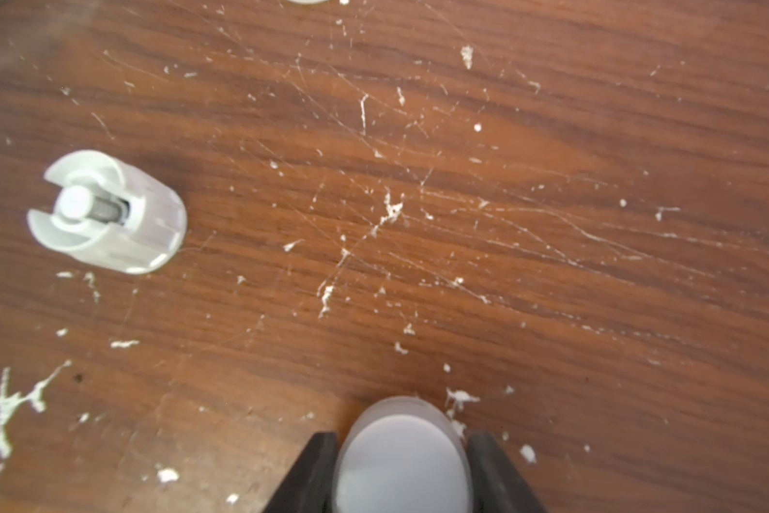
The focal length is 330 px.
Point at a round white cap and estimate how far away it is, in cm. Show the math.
Location: (402, 489)
Edge pixels: (335, 474), (469, 474)
Size in the image = 469 - 335 = 134 px
Physical size: about 3.3 cm
Depth = focal length * physical size / size in the image = 330 * 3.3 / 134 = 8.1 cm
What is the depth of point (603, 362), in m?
0.110
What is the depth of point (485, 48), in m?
0.140
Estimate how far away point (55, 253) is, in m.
0.123
